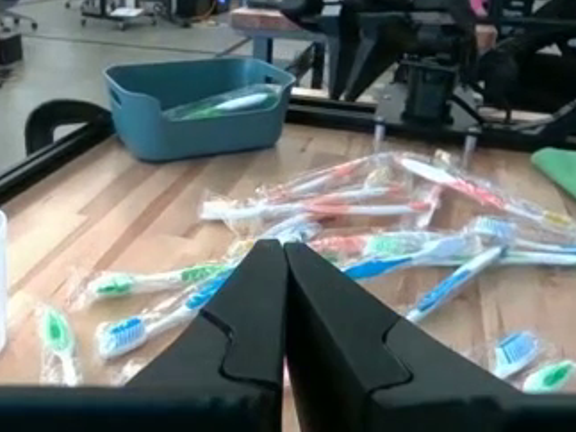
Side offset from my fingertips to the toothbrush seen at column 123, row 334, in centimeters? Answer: Left by 7.4 centimeters.
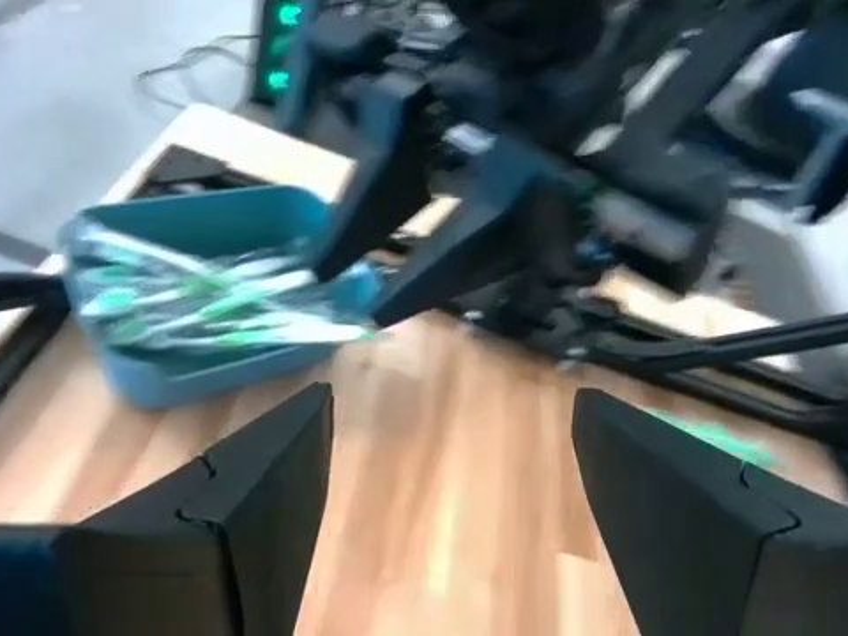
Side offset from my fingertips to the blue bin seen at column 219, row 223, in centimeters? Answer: Left by 16.1 centimeters.
